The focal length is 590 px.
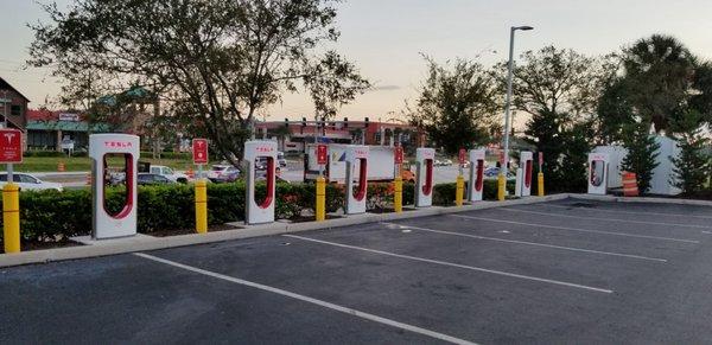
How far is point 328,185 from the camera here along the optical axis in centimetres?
1548

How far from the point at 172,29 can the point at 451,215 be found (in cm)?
902

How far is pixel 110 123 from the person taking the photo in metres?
15.2

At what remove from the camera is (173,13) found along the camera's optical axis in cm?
1423

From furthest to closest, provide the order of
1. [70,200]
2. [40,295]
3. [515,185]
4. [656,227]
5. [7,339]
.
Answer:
[515,185]
[656,227]
[70,200]
[40,295]
[7,339]

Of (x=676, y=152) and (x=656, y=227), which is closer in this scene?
(x=656, y=227)

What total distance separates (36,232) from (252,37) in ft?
27.1

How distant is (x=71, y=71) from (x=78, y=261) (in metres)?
7.27

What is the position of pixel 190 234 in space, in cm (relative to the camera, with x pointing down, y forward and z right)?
(114, 1096, -306)

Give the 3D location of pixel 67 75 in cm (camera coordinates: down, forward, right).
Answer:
(-237, 1442, -704)

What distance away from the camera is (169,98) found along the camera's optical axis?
52.6ft

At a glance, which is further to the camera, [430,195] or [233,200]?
[430,195]

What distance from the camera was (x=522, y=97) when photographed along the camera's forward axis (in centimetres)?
3884

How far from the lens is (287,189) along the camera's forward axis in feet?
45.7

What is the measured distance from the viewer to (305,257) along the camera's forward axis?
9656 mm

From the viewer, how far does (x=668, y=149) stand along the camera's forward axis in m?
25.8

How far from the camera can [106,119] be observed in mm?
15094

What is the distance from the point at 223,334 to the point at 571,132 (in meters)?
24.0

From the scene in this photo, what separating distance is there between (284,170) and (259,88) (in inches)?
1635

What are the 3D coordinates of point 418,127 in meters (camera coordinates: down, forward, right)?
(-2.17, 28.47, 2.99)

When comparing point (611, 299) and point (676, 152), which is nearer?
point (611, 299)

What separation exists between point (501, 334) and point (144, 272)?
4.97 m

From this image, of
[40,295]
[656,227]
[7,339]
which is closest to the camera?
[7,339]
